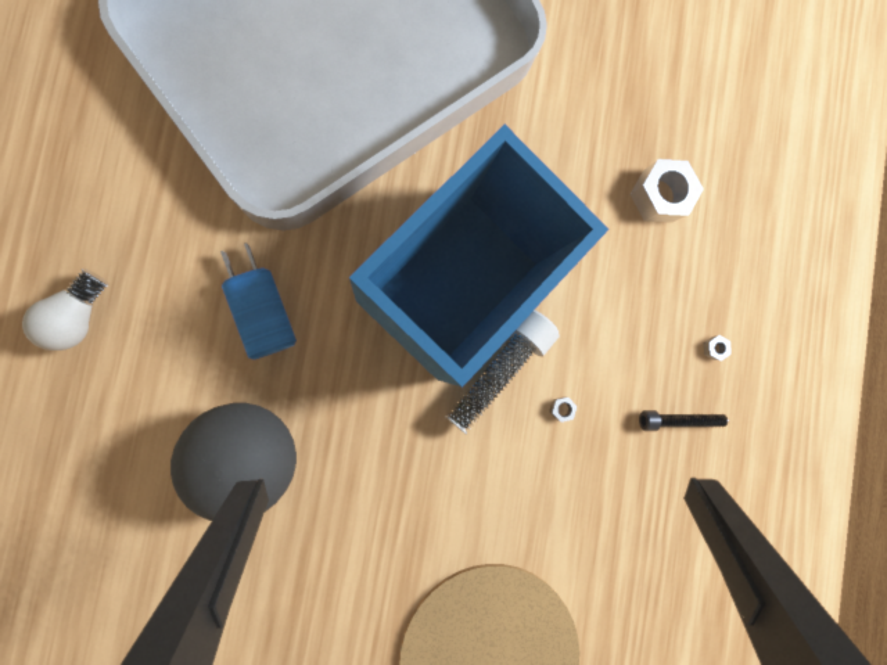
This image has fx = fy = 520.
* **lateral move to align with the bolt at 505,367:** right by 0.03 m
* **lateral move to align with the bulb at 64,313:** left by 0.19 m
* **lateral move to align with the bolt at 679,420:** right by 0.13 m
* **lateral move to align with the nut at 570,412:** right by 0.07 m
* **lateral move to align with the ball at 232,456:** left by 0.10 m
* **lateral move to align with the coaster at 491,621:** right by 0.02 m
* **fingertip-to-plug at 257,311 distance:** 0.19 m
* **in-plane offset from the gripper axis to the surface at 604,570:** right by 0.09 m, down by 0.18 m
